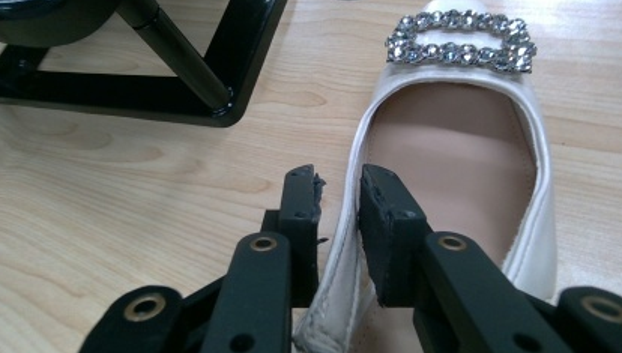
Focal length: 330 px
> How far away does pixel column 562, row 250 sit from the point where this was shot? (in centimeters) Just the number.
13.1
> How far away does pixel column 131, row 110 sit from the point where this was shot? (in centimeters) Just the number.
22.2
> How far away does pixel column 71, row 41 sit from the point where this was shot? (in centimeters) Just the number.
13.2
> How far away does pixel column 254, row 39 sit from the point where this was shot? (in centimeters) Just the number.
21.2
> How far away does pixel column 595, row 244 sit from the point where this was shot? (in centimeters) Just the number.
12.9
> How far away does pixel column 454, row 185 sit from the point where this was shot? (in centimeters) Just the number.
14.7
